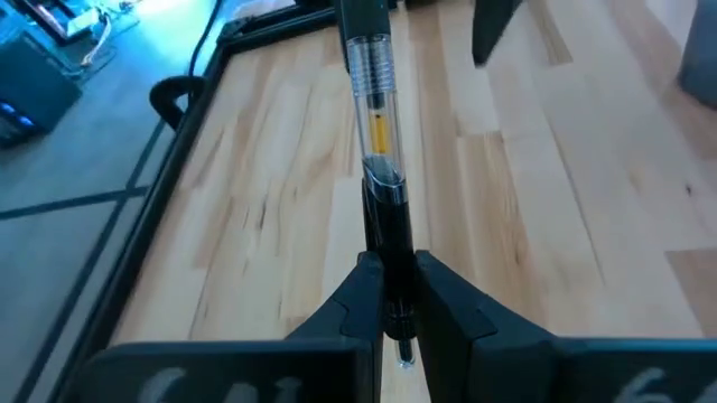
How much further away from here is pixel 217,96 than pixel 551,225?
Approximately 0.278 m.
Compute the depth of pixel 214,311 in camera coordinates.
It's 0.342 m away.
What's the distance to pixel 258,322 from the camera position?
Roughly 0.321 m from the viewpoint.
camera-to-pixel 30,243 minus camera-to-pixel 364,26?
Approximately 1.939 m.
i need the depth for pixel 485,353
I'd say 0.056 m.
How far is pixel 217,96 from pixel 364,26?
Around 0.547 m.
